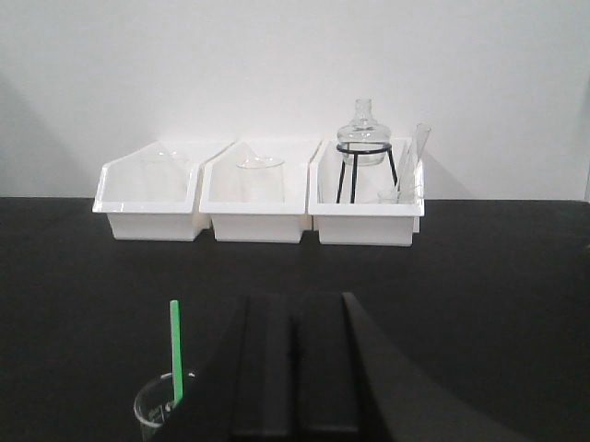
- I need to know: is the spot at pixel [513, 187] over 30 centimeters from the camera?
- yep
- If I'm looking through this camera, how far away is the spot at pixel [338, 219]? Round it. Reply in plain English.
- I'd say 63 centimeters.
- Which has the larger distance to the camera, the spot at pixel [135, 394] or the spot at pixel [320, 292]? Reply in plain English.
- I think the spot at pixel [320, 292].
- how far away is the spot at pixel [135, 282] from the camera in this shot
Round it. Reply in plain English.
- The camera is 57 centimeters from the spot at pixel [135, 282].
- Which object has the greater depth, the spot at pixel [327, 80] or the spot at pixel [310, 271]? Reply in plain English.
- My answer is the spot at pixel [327, 80].
- Estimate, in the real 3D scene, the distance from the spot at pixel [135, 282] to the spot at pixel [310, 271]. Round it. Reply in plain English.
- Best guess: 22 centimeters.
- Estimate the distance that separates the spot at pixel [513, 187] and the spot at pixel [327, 80]. Round it. Reply in plain English.
- I'd say 37 centimeters.
